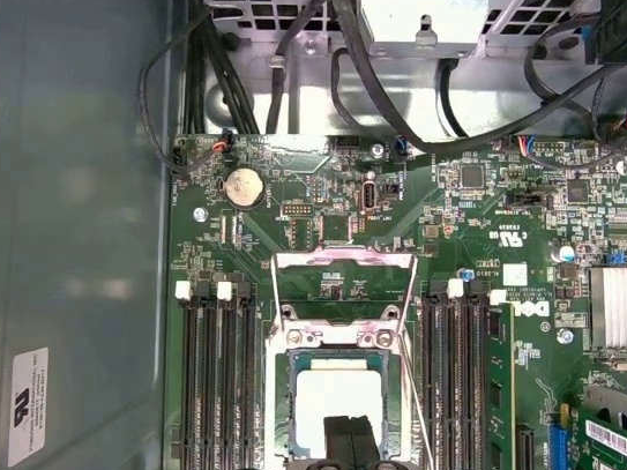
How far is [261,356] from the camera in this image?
9.34 inches

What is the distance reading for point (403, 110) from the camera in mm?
266

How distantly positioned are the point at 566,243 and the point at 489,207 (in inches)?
1.80

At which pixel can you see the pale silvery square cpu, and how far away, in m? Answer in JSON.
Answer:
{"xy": [336, 394], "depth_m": 0.227}

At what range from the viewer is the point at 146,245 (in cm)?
22.0

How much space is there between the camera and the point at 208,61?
272mm

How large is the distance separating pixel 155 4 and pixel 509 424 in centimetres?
26.3

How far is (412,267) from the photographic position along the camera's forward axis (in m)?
0.233

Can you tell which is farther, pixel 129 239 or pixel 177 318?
pixel 177 318

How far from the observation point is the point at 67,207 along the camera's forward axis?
0.151 meters

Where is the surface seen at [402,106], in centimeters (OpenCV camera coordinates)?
(5.1, -7.4, 26.6)

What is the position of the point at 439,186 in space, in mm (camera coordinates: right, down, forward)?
(68, -26, 247)

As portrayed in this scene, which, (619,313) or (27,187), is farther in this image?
(619,313)

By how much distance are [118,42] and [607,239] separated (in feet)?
0.848

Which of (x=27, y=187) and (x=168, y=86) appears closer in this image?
(x=27, y=187)

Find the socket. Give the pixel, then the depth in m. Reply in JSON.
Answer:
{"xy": [336, 340], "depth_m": 0.234}

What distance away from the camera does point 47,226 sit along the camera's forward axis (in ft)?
0.460

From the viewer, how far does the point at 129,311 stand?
0.660ft

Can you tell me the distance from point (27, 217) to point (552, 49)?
11.21 inches
